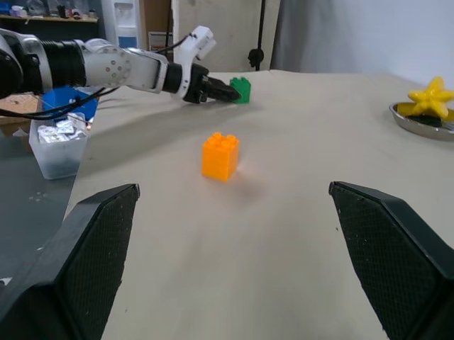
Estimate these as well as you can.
What is the distance between the camera and the orange-yellow cube? Report lengths in centimeters. Reply in plain English.
Answer:
Close to 30 centimetres.
Tell me the width of the orange-yellow cube in the real world. Report lengths in centimeters. Reply in plain English.
Answer:
4 centimetres wide.
